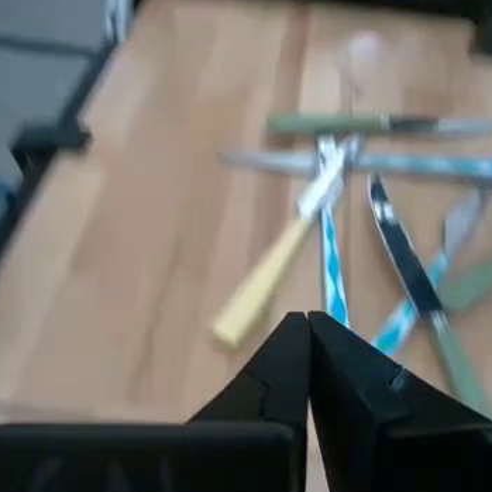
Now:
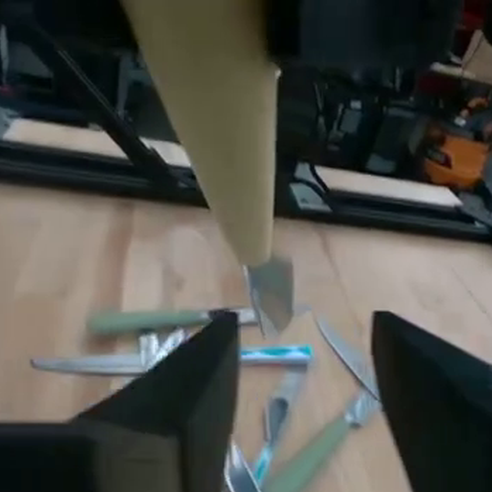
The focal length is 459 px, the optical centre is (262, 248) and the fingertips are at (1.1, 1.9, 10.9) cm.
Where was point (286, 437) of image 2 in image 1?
[465, 248]
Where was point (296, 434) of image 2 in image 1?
[477, 247]
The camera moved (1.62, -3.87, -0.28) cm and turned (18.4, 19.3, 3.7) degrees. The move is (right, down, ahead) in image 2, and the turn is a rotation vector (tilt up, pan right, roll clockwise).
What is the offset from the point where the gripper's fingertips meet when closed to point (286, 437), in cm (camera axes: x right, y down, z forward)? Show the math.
In image 1: (465, 248)
Lens distortion: small
With the camera's turn undone = (465, 248) rotated by (-18.4, -19.3, -3.7) degrees = (307, 387)
Shift in y = 387 - 437 = -50 px
Pixels from centre = 387 - 248 = 139 px
Depth = (focal length * move down - pixels from centre * move ahead) / shift = (459 * (-3.87) - 139 * (-0.28)) / (-50) = (-1776.33 - (-38.92)) / (-50) = -1737.41 / (-50) = 34.7 cm
Right of the camera = (x - centre x) * depth / focal length = (286 - 262) * 34.7 / 459 = 1.8 cm
Down from the camera = (y - centre y) * depth / focal length = (437 - 248) * 34.7 / 459 = 14.3 cm
From the fingertips = (right, down, depth) - fingertips = (1.8, 14.3, 34.7) - (1.1, 1.9, 10.9) = (0.7, 12.4, 23.8) cm
Would closing now pinch that exact spot? no
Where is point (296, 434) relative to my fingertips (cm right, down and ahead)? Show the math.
In image 1: (477, 247)
Lens distortion: small
With the camera's turn undone = (477, 247) rotated by (-18.4, -19.3, -3.7) degrees = (317, 385)
Shift in y = 385 - 434 = -49 px
Pixels from centre = 385 - 248 = 137 px
Depth = (focal length * move down - pixels from centre * move ahead) / shift = (459 * (-3.87) - 137 * (-0.28)) / (-49) = (-1776.33 - (-38.36)) / (-49) = -1737.97 / (-49) = 35.5 cm
Right of the camera = (x - centre x) * depth / focal length = (296 - 262) * 35.5 / 459 = 2.6 cm
Down from the camera = (y - centre y) * depth / focal length = (434 - 248) * 35.5 / 459 = 14.4 cm
From the fingertips = (right, down, depth) - fingertips = (2.6, 14.4, 35.5) - (1.1, 1.9, 10.9) = (1.5, 12.5, 24.6) cm
Would closing now pinch that exact spot? no
